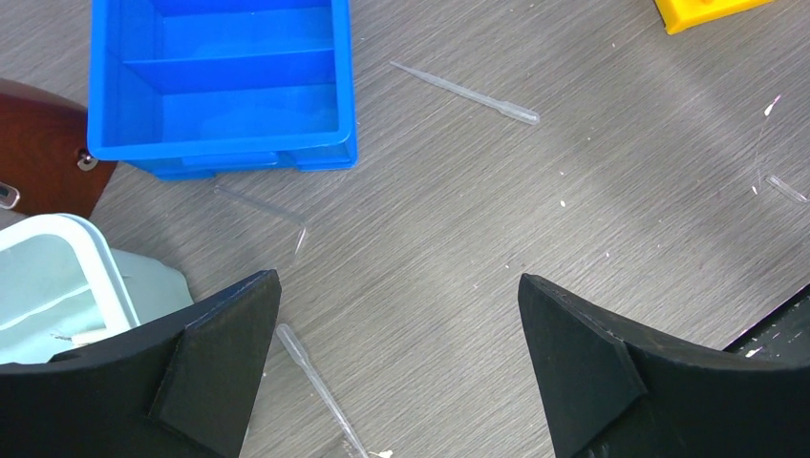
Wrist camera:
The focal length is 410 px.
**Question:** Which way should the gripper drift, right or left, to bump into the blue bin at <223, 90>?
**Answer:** left

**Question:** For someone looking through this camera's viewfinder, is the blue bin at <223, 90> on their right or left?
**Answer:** left

